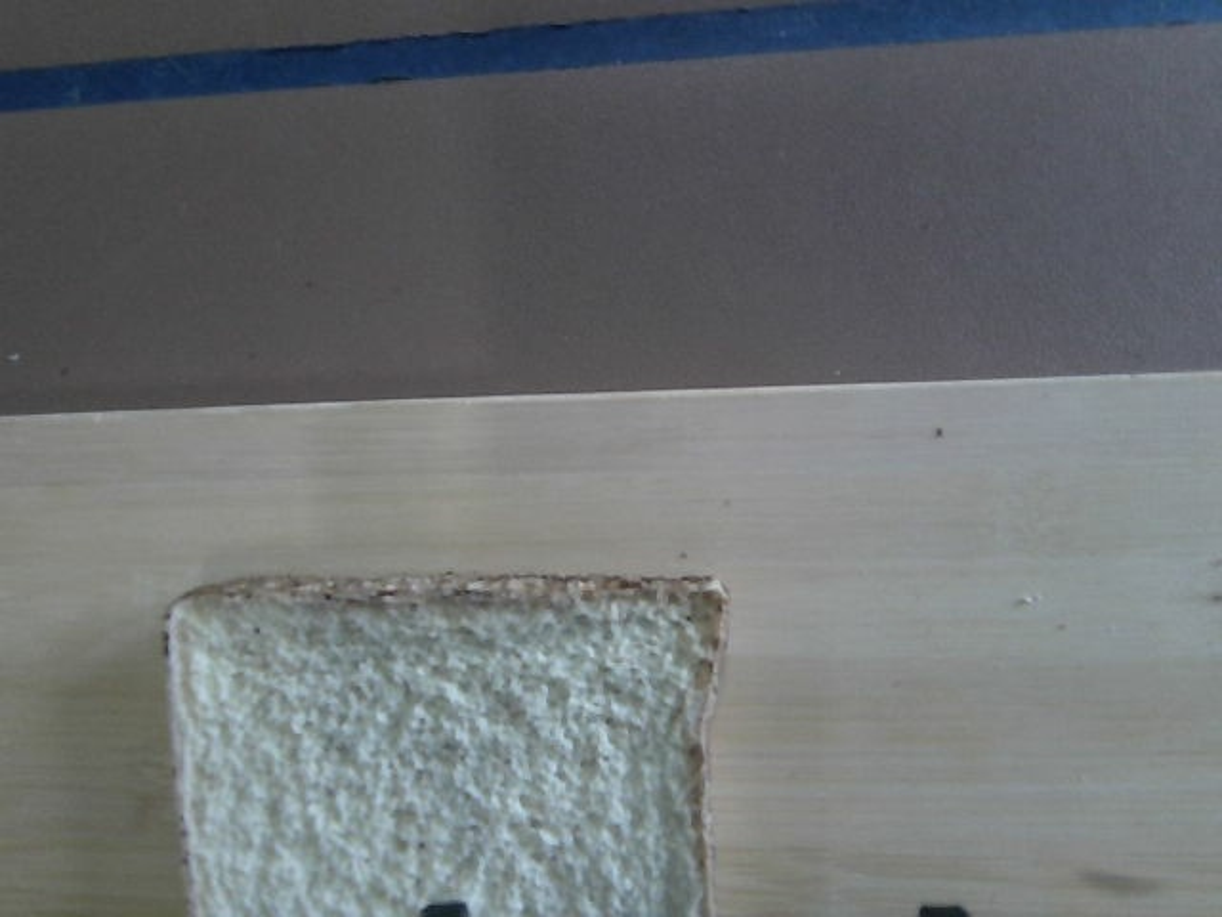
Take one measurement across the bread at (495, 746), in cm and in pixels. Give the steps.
Actual span ≈ 10.8 cm
Edge pixels: (176, 746), (703, 746)
Apparent span = 703 - 176 = 527 px
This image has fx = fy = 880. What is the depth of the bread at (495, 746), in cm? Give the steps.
Depth = focal length * actual span / apparent span = 880 * 10.8 / 527 = 18.0 cm
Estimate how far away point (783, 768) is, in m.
0.179
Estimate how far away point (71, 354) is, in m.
0.208
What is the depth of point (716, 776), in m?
0.181
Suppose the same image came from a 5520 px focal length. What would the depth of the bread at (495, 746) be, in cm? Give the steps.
Depth = focal length * actual span / apparent span = 5520 * 10.8 / 527 = 113.1 cm
